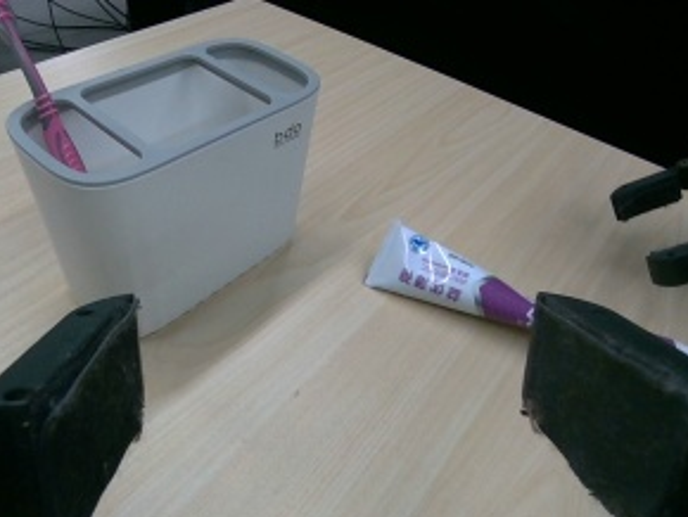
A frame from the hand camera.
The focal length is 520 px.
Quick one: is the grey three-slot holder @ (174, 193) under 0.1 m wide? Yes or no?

No.

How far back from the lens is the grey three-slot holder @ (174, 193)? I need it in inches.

Around 9.1 in.

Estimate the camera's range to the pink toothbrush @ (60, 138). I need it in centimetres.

I'd say 23.6 cm.

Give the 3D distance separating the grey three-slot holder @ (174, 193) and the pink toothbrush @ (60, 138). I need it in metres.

Close to 0.060 m.

